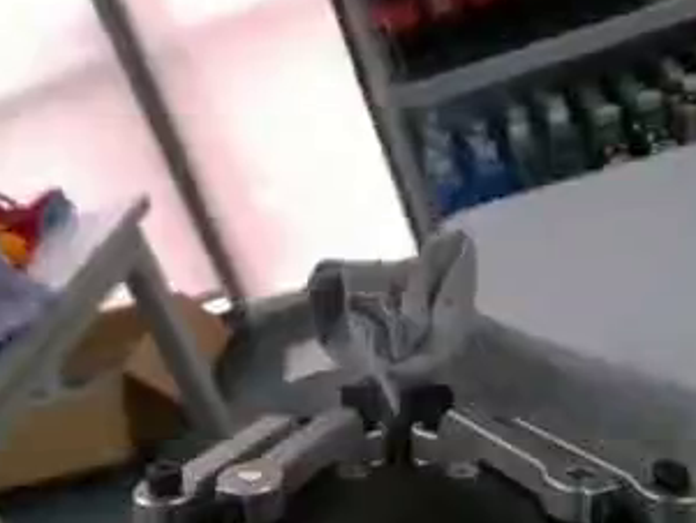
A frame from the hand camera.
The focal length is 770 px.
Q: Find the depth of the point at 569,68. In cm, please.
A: 146.1 cm
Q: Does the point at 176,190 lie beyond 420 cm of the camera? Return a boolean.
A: false
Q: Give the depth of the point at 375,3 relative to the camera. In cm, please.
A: 127.5 cm
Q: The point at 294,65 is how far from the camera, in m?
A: 1.921 m
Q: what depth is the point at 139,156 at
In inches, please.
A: 81.6 in
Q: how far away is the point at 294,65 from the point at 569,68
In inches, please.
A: 29.2 in
